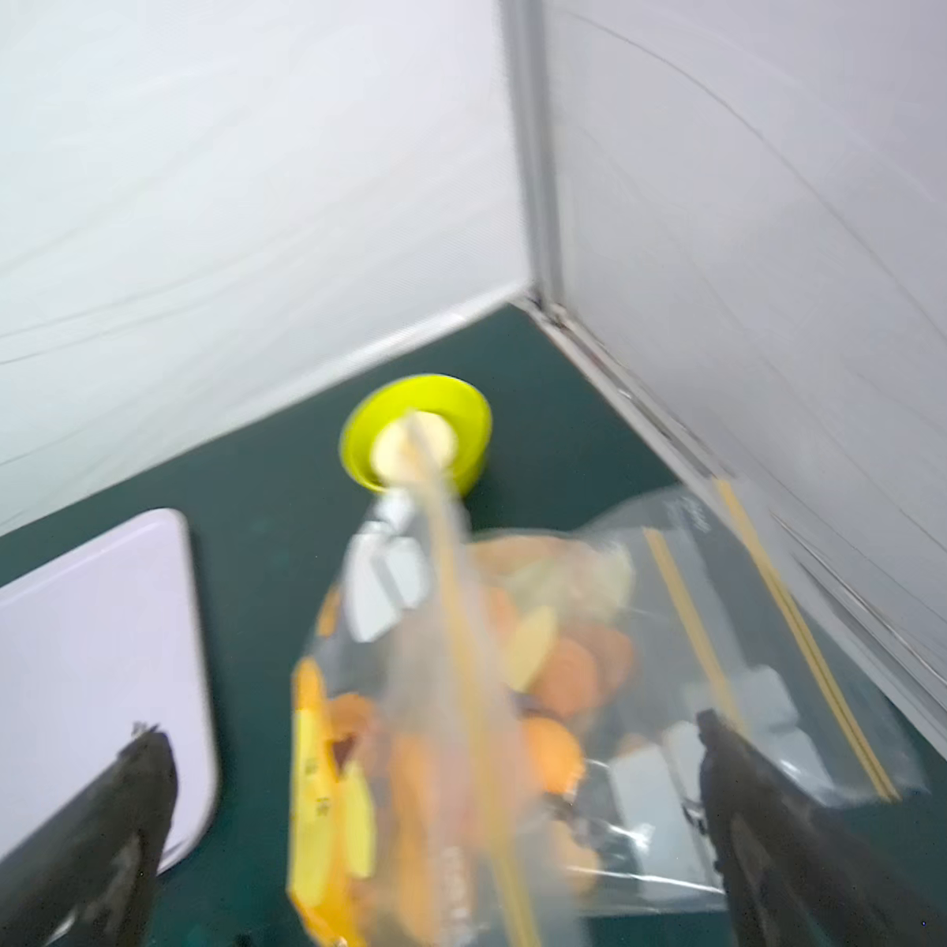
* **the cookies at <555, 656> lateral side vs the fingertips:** right
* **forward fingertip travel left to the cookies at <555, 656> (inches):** 7
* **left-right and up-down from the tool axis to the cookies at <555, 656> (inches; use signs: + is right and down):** (3, 6)
